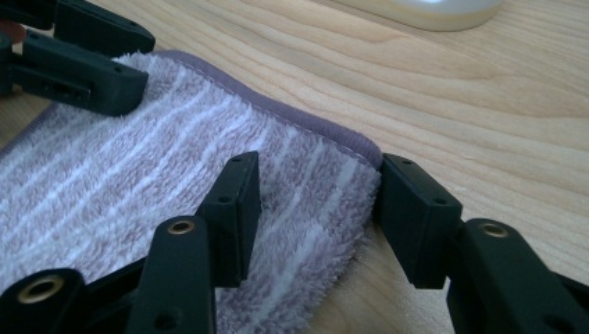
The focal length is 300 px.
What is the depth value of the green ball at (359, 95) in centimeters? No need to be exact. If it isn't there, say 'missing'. missing
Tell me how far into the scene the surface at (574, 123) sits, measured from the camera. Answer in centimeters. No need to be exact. 12 centimetres
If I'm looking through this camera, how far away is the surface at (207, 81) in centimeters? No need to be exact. 14 centimetres
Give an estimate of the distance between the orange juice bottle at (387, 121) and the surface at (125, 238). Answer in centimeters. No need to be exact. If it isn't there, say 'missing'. missing
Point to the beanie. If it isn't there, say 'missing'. missing
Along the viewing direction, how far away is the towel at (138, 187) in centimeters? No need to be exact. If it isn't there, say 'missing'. 10 centimetres
